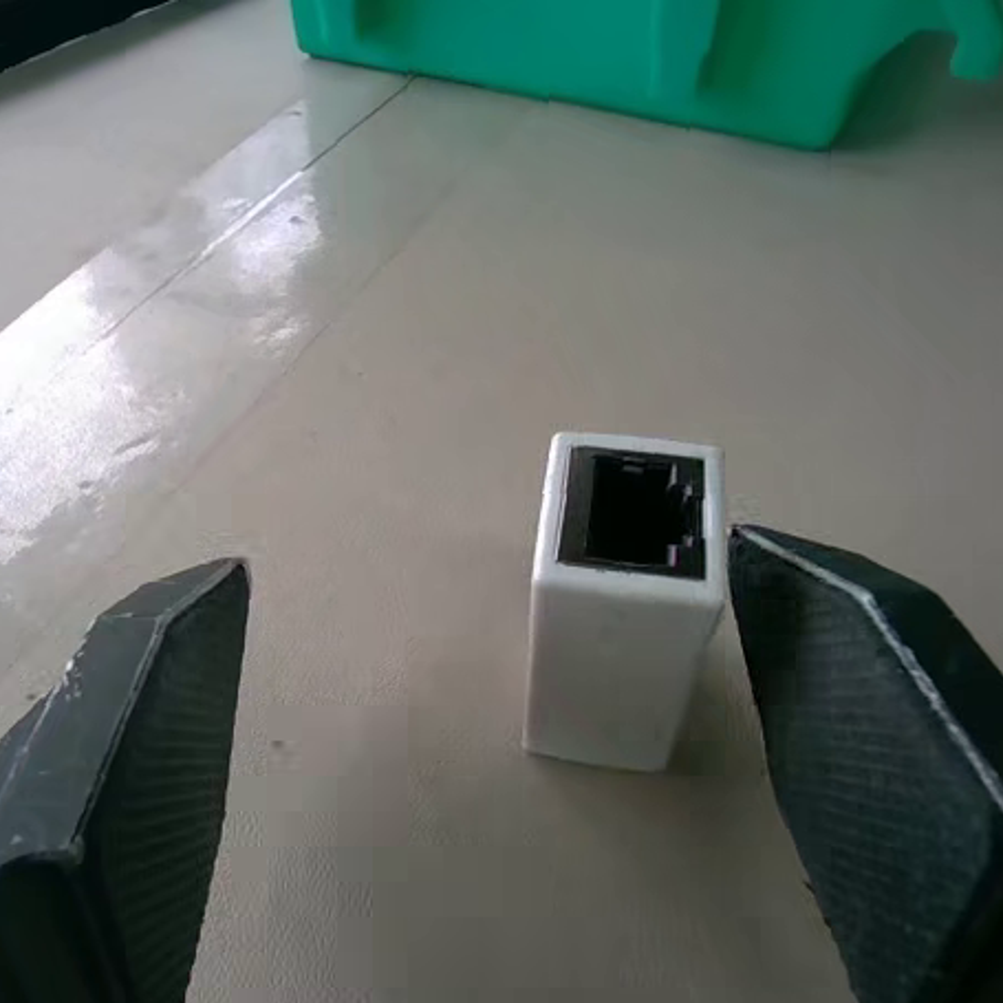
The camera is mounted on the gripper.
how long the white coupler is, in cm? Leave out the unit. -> 3.8
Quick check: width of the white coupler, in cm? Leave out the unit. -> 1.7
